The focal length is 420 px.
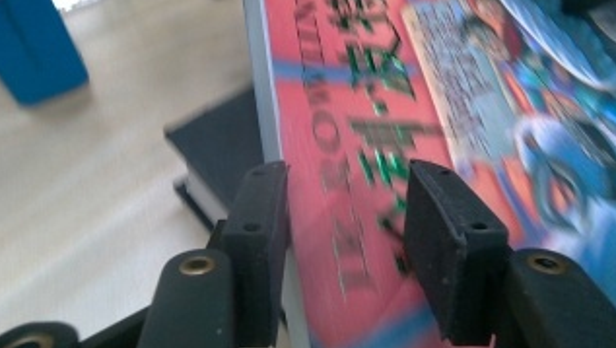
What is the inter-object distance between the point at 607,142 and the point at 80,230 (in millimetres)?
193

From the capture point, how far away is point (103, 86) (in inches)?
7.28

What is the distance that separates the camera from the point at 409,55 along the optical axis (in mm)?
146

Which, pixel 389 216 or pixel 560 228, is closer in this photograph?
pixel 389 216

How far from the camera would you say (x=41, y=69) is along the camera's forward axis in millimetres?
156

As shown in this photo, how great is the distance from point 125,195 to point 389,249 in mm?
112

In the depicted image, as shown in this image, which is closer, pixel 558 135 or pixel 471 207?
pixel 471 207

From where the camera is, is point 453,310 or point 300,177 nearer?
point 453,310

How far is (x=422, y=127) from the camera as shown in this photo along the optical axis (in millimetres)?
134

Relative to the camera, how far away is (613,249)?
128 millimetres

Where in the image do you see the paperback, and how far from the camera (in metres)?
(479, 82), 0.151 metres

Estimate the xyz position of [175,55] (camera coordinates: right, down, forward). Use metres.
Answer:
(-0.064, -0.057, 0.202)

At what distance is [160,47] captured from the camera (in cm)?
20.3

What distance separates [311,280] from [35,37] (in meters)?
0.13

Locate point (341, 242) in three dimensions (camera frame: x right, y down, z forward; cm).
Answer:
(0.7, 1.5, 9.3)

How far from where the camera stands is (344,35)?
143 millimetres

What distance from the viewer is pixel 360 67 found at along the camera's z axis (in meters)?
0.14

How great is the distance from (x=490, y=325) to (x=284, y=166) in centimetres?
5.1
